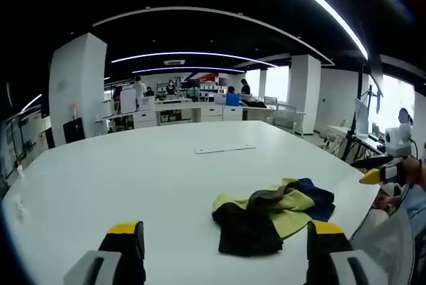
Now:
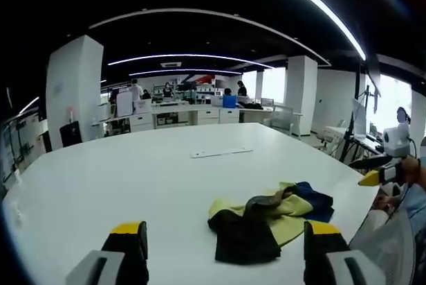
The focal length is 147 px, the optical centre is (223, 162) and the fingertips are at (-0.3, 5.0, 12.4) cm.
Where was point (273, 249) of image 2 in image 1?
[275, 242]
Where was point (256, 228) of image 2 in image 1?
[259, 222]
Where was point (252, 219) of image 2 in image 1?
[255, 212]
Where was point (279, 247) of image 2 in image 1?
[281, 240]
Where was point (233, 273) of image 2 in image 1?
[236, 266]
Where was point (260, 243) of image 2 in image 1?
[263, 236]
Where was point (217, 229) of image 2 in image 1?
[221, 222]
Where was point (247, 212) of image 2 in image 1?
[250, 205]
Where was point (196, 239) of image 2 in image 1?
[200, 232]
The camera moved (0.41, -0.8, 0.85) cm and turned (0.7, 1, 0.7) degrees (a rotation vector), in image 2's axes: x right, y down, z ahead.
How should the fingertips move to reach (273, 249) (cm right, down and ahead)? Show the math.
Same point in image 1: (275, 242)
Lens distortion: too large to triangulate
Depth by eye ≈ 22.5 cm
Right of the camera ≈ 9.2 cm
Down from the camera ≈ 16.2 cm
From the fingertips = (right, down, depth) − fingertips = (9.2, 16.2, 22.5) − (-0.3, 5.0, 12.4) = (9.5, 11.2, 10.1) cm
Between the fingers? no
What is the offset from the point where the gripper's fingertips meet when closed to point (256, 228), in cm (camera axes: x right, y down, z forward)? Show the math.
Same point in image 1: (259, 222)
Lens distortion: small
With the camera's turn undone = (259, 222) rotated by (-0.7, -1, -0.7) degrees = (257, 223)
Parallax in y = 223 − 228 = -5 px, too small to triangulate
Depth by eye ≈ 27.0 cm
Right of the camera ≈ 6.6 cm
Down from the camera ≈ 13.3 cm
From the fingertips = (right, down, depth) − fingertips = (6.6, 13.3, 27.0) − (-0.3, 5.0, 12.4) = (6.9, 8.3, 14.6) cm
Between the fingers? no
